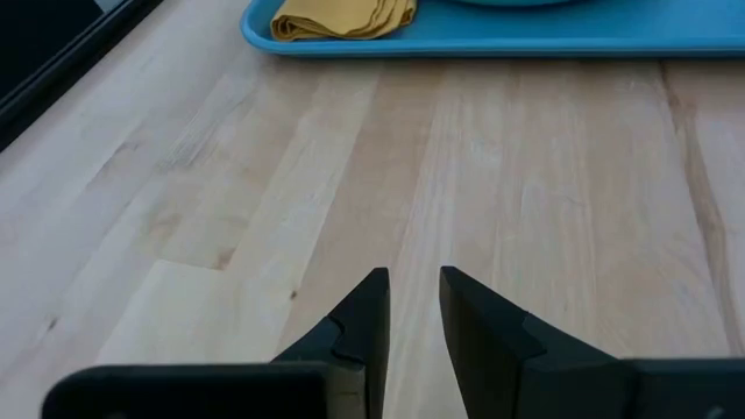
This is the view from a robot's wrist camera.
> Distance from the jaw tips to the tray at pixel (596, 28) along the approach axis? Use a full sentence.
The axial distance from the jaws to the tray at pixel (596, 28) is 210 mm.
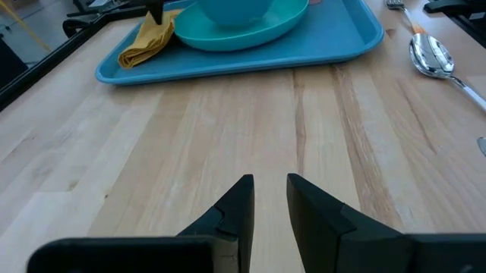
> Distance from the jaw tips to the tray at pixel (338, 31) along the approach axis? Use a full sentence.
The axial distance from the jaws to the tray at pixel (338, 31) is 331 mm.
